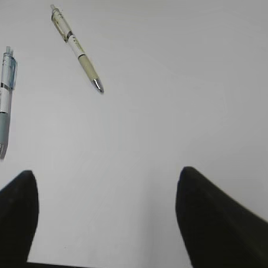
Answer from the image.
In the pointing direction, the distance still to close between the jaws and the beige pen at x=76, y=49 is 28cm.
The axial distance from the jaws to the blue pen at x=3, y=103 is 23cm.
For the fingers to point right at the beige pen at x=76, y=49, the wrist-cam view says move up.
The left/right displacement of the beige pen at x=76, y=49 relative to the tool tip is 4cm to the left.
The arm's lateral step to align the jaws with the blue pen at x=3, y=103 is 12cm to the left.
